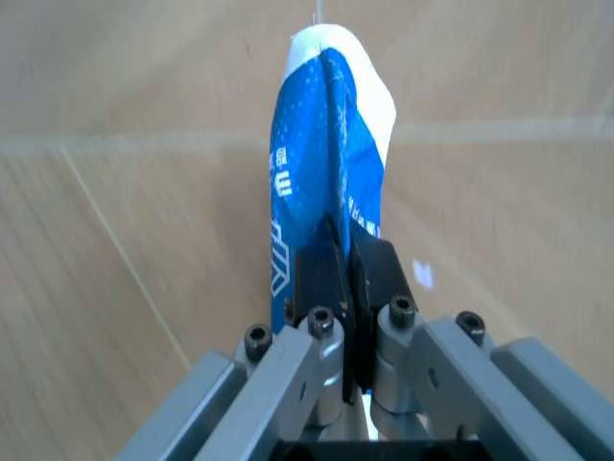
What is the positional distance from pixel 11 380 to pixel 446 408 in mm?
263

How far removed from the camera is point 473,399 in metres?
0.062

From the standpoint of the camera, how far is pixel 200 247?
0.227 meters

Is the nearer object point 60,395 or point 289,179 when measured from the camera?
point 289,179

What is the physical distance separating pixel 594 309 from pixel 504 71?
164 millimetres

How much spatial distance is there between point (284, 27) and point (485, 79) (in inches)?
7.53

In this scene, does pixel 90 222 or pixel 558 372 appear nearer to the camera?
pixel 558 372

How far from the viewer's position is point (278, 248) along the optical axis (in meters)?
0.132

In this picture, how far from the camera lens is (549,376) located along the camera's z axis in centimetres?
6.7

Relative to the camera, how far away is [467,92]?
0.880 ft

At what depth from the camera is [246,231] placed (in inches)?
9.07

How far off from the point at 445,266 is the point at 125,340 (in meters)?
0.222

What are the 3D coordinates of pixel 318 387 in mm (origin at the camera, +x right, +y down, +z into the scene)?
(3, 31, 83)

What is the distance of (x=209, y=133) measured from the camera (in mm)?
263

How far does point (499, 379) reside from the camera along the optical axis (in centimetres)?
6.3

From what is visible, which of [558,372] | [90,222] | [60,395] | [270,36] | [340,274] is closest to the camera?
[558,372]

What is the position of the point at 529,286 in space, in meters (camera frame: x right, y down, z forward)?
(0.152, 0.028, 0.209)

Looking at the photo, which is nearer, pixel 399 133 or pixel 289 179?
pixel 289 179

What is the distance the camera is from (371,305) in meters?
0.095

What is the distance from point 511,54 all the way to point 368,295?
286mm

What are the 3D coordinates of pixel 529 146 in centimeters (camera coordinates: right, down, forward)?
(17.9, -5.2, 24.7)

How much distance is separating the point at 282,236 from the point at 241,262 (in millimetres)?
99

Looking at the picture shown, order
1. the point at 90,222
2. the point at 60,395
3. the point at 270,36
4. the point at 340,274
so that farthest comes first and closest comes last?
the point at 270,36
the point at 90,222
the point at 60,395
the point at 340,274
